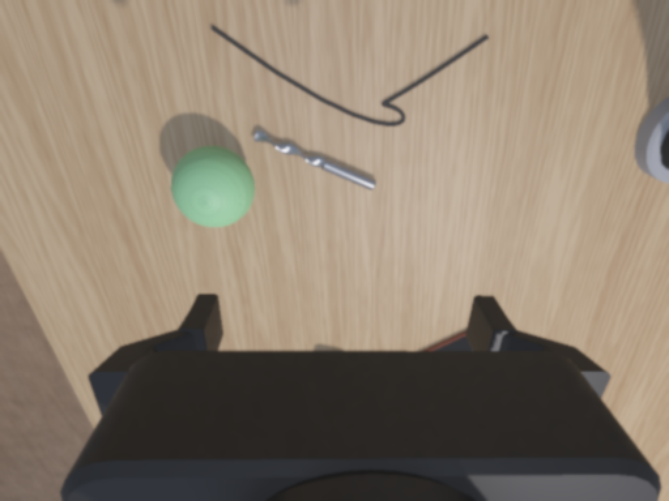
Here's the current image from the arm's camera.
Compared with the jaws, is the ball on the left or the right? With respect to the fingers, the ball is located on the left.
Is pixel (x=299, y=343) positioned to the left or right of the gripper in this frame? Relative to the end effector, pixel (x=299, y=343) falls on the left.
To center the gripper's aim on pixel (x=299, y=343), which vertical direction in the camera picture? Pointing the TCP at pixel (x=299, y=343) means moving it in the image down.
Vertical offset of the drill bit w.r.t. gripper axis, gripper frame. The tool-frame vertical offset from the gripper line to the drill bit comes out to 0.2 cm up.
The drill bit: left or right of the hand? Horizontally, the drill bit is offset from the gripper to the left.
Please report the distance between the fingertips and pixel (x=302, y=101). The gap between the jaw tips and pixel (x=302, y=101) is about 25.0 cm.
